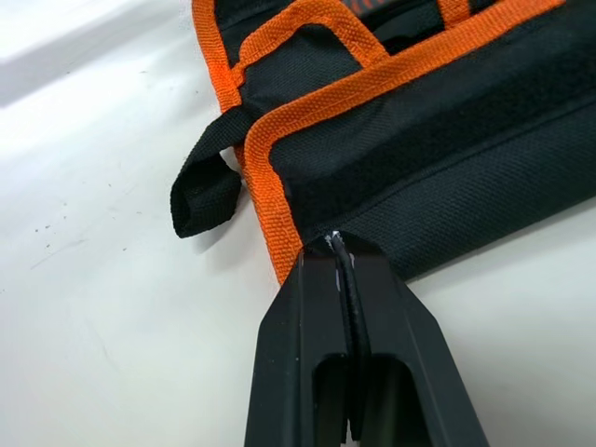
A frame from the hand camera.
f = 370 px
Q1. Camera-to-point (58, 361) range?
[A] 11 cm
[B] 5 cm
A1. [A] 11 cm

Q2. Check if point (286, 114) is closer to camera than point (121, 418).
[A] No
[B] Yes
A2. [A] No

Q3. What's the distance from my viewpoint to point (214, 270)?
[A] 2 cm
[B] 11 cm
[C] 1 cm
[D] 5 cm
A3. [B] 11 cm

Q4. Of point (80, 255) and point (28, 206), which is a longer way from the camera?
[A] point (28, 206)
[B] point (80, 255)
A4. [A] point (28, 206)

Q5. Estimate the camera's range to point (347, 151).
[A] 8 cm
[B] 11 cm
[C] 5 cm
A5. [B] 11 cm

